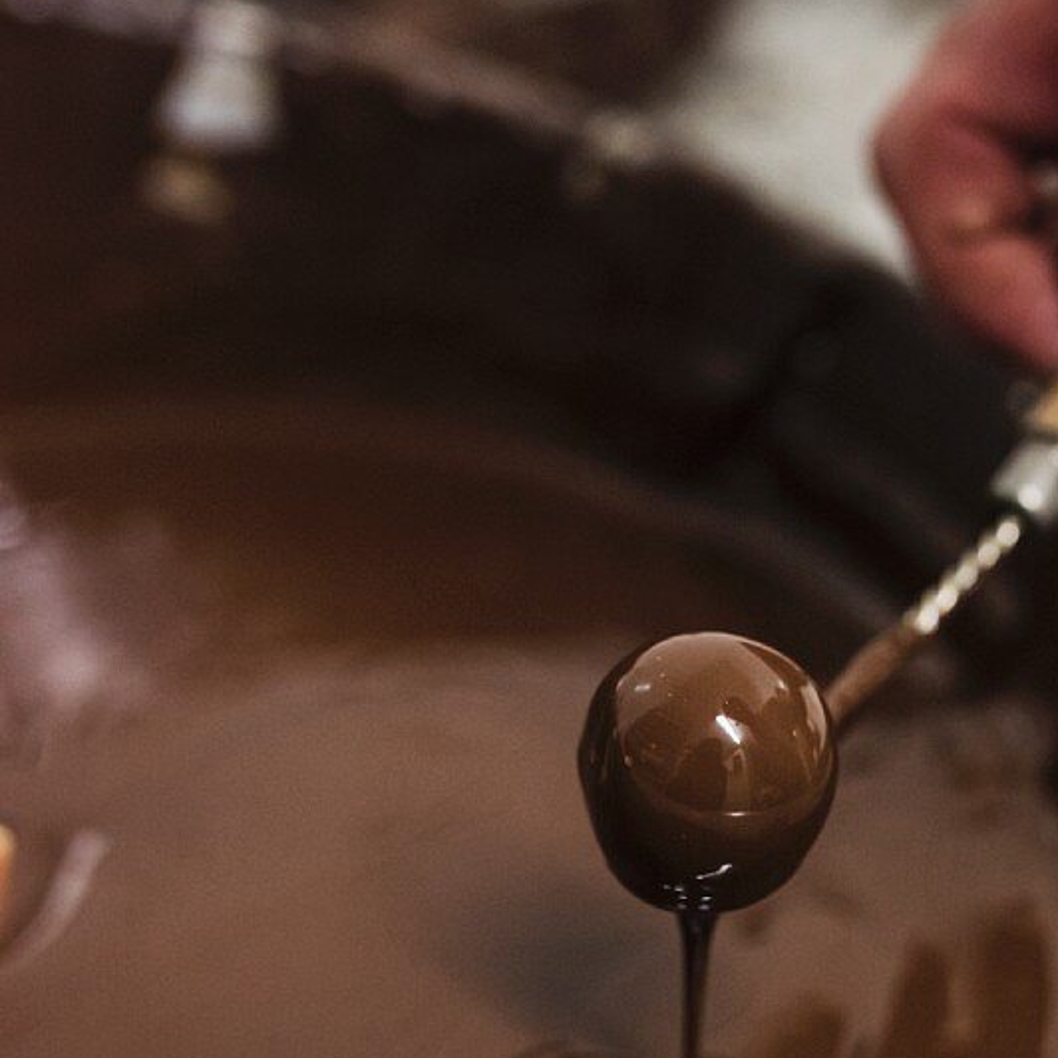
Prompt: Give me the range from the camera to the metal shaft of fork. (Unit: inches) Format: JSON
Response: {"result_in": 14.4}

